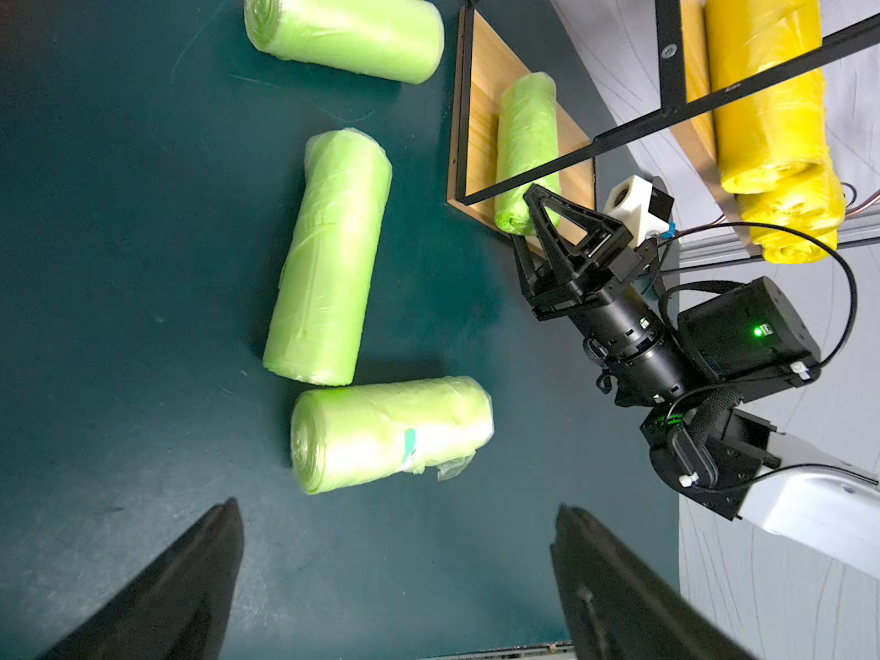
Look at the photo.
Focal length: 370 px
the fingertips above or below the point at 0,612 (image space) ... Above
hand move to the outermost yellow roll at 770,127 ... Right by 204 mm, up by 85 mm, forward by 164 mm
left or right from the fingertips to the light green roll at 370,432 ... Left
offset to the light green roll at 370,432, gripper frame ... Left by 16 mm, down by 57 mm, forward by 95 mm
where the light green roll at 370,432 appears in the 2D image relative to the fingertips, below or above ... Above
